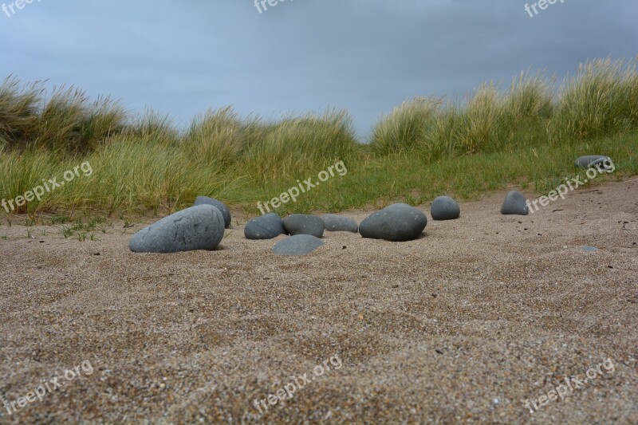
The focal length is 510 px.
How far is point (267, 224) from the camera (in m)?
4.195
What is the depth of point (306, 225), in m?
4.152
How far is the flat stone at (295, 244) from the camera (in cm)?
333.0
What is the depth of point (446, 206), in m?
4.969
